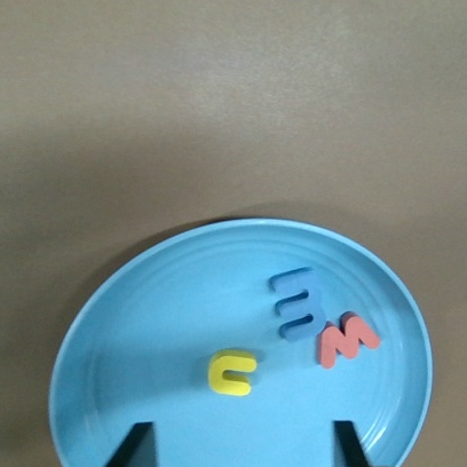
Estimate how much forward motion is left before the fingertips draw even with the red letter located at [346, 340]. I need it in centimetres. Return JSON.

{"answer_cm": 8.0}

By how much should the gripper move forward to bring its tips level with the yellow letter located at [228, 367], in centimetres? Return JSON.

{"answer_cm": 6.9}

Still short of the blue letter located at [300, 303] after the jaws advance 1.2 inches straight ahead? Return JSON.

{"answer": true}

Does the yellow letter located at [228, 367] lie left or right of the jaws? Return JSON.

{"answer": "left"}

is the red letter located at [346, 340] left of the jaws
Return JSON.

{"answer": false}

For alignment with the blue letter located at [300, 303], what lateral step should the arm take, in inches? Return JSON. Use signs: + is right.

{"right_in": 1.0}

